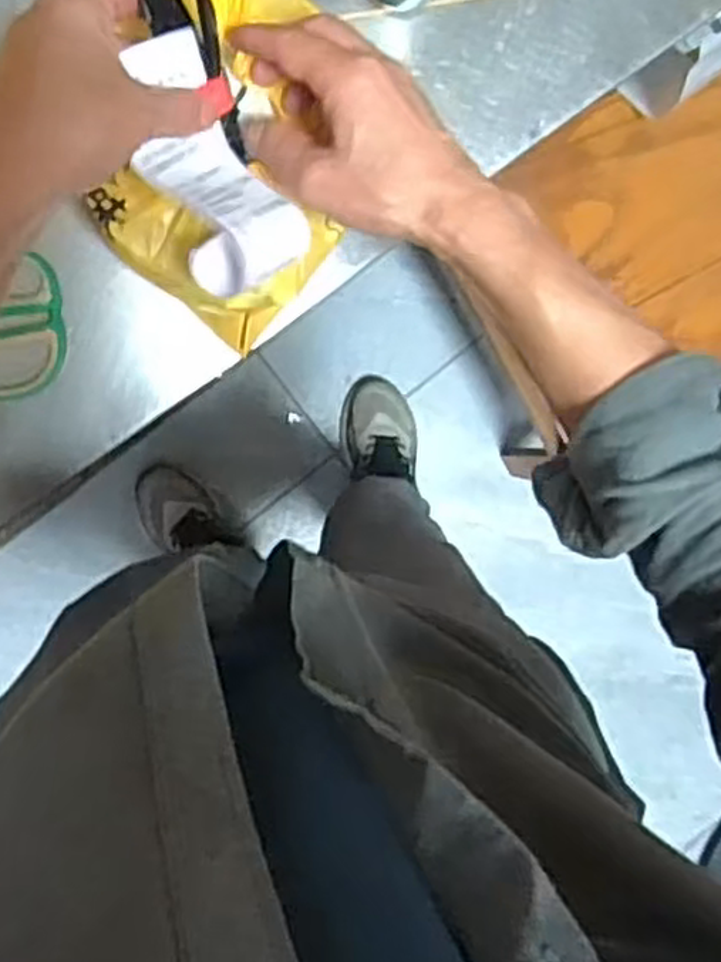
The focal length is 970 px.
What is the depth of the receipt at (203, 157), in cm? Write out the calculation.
Opposite edges: (125, 48), (268, 282)
True span ≈ 14.0 cm
Span in the image = √((268 - 125)² + (282 - 48)²) = 274 px
Depth = focal length × true span / span in the image = 970 × 14.0 / 274 = 49.6 cm
